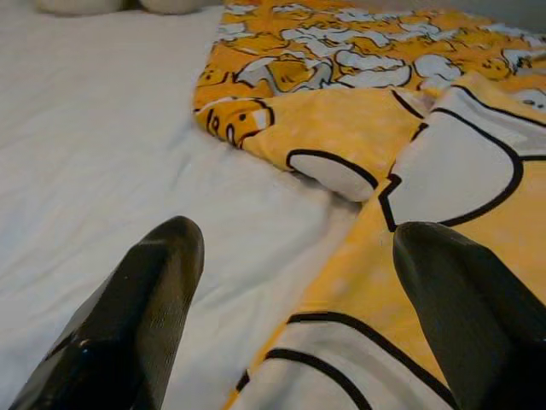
Operator: Is the surface at 91,21 in front of the surface at 371,285, as seen from the camera? Reply YES or NO.
Robot: NO
Operator: Which is further into the scene, the surface at 323,221 or the surface at 137,282?
Robot: surface at 323,221
Operator: Can you estimate how far the surface at 137,282 is from the surface at 323,221 in meters?
Robot: 0.227
Operator: Is the surface at 228,172 nearer the camera than the surface at 291,325 is? Reply YES or NO.
Robot: NO
Operator: What's the distance from my viewpoint to the surface at 529,293 in meters?
Robot: 0.066
Operator: What is the true 3D distance from the surface at 529,293 to the surface at 91,21 in meters?
Robot: 1.065
